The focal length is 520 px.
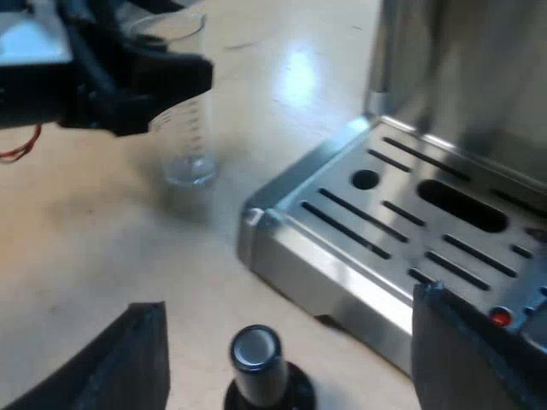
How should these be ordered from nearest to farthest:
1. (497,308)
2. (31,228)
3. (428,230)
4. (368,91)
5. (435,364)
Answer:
(435,364) < (497,308) < (428,230) < (368,91) < (31,228)

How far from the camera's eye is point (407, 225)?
298 millimetres

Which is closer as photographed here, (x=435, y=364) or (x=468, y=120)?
(x=435, y=364)

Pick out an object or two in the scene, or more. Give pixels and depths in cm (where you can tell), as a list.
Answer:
- measuring glass (184, 111)
- espresso machine (410, 222): 29.9 cm
- black knob (256, 363): 23.4 cm
- slotted drip tray (444, 231): 29.3 cm

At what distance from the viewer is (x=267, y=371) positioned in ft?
0.772

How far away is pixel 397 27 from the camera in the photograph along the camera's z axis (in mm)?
299

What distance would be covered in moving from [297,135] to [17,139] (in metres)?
0.263

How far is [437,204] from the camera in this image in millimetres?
311

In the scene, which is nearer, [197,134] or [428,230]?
[428,230]

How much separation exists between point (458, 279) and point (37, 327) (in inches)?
10.42

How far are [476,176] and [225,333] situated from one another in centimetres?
18.2

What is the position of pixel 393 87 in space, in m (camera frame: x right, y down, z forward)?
(0.072, -0.082, 0.337)

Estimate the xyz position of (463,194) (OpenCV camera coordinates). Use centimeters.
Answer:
(10.8, -1.2, 31.1)

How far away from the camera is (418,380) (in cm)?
11.4

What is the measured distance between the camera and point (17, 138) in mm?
493

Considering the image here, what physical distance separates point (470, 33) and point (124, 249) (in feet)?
0.881

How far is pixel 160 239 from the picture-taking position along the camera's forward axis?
387 mm

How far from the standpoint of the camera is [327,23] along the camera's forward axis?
1.917ft
